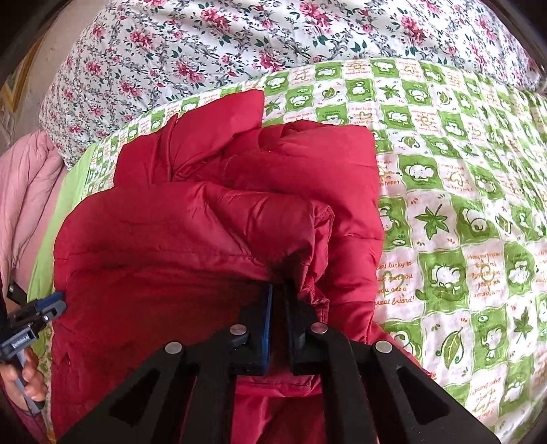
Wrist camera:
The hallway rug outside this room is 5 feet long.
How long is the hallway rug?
The hallway rug is 5 feet long.
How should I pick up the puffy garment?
Pinch a raised fold of its soft fabric gently and lift slowly so it doesn't snag.
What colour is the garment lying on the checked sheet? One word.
Red
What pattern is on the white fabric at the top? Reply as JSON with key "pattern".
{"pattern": "floral"}
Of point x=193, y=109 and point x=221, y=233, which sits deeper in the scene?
point x=193, y=109
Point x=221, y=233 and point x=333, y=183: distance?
0.071 meters
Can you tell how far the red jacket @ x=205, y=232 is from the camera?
0.119 meters
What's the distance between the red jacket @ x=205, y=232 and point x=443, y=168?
0.201 meters
